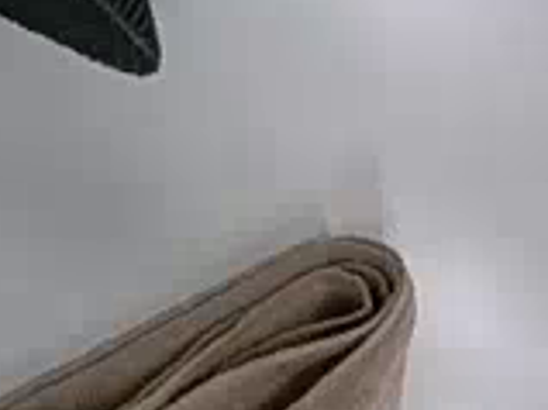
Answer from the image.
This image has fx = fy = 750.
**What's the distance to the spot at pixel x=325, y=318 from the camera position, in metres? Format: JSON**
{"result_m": 0.362}

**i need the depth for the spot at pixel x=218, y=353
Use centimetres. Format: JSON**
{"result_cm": 33.0}

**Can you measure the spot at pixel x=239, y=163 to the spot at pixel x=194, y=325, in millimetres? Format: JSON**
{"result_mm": 74}

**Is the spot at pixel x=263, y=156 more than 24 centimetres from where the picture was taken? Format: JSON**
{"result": true}

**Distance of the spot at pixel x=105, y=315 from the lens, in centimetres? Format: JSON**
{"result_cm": 30.7}

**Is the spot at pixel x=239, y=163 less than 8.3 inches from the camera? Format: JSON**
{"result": false}

